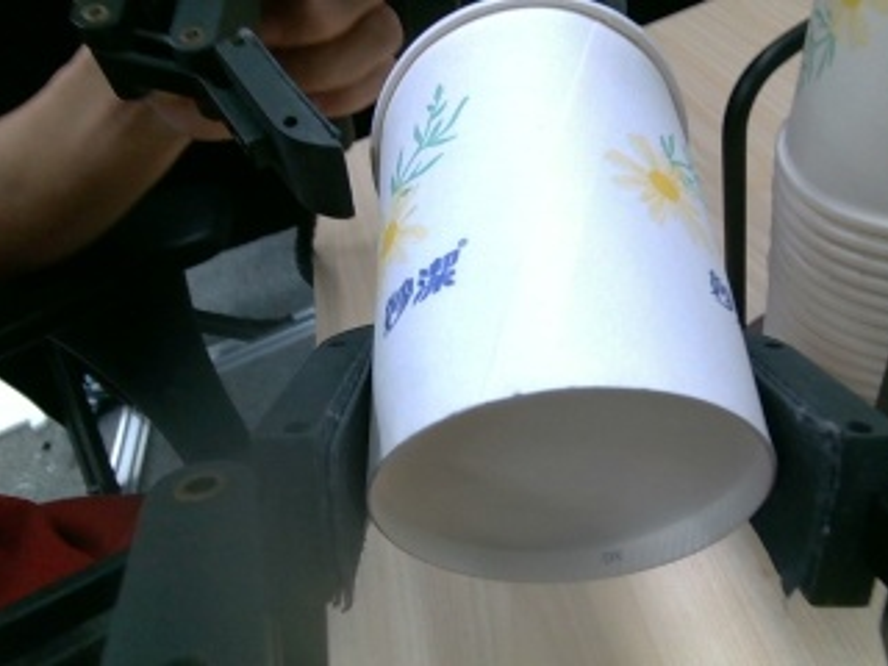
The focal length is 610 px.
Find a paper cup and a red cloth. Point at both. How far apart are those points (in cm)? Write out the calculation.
Paper cup: at (573, 464), depth: about 6.6 cm
Red cloth: at (1, 542), depth: about 31.3 cm
Gap in the image plane: about 28.4 cm
Depth gap = 31.3 - 6.6 = 24.7 cm
Total distance = sqrt(gap in the image plane^2 + depth gap^2) = sqrt(28.4^2 + 24.7^2) = 37.6 cm
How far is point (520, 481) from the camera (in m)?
0.068
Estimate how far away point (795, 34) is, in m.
0.151
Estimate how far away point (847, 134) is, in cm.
12.3
